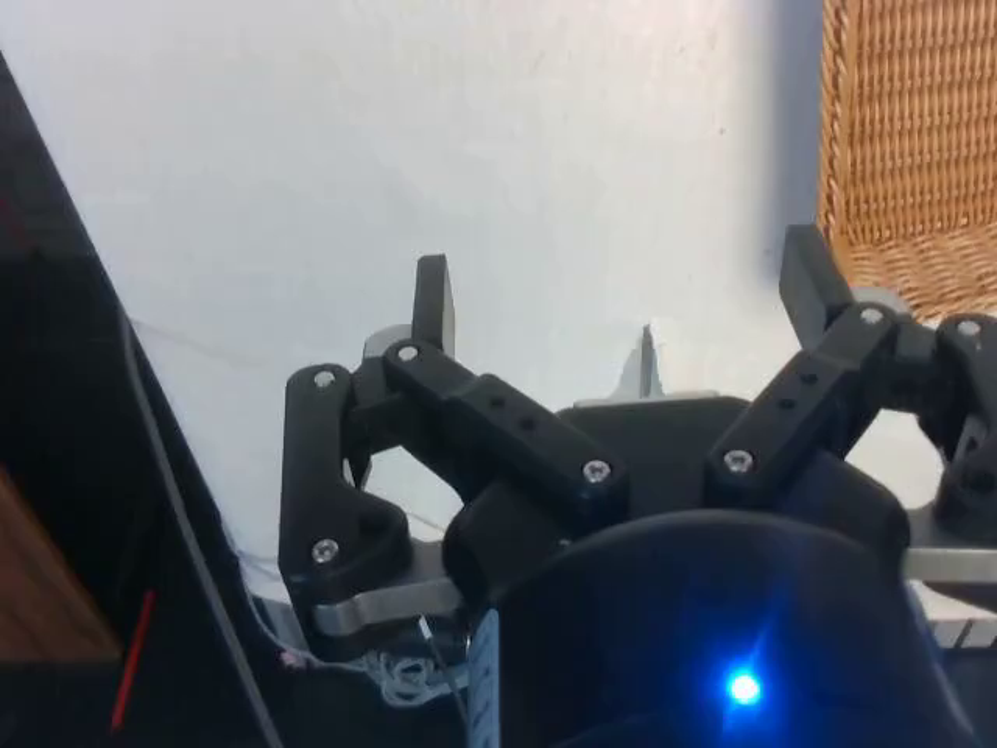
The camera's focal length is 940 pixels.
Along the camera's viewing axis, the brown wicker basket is 0.604 m out.
